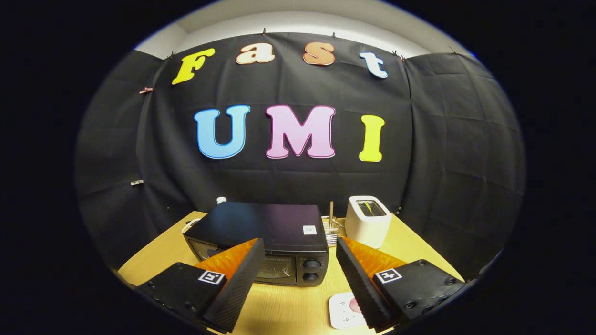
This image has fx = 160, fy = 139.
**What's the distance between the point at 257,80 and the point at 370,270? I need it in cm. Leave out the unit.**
98.6

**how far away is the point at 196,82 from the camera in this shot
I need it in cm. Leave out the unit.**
69.3

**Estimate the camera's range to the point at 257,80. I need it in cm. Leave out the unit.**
75.0

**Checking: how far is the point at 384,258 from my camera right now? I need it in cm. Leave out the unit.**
8.3

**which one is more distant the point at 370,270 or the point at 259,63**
point at 259,63

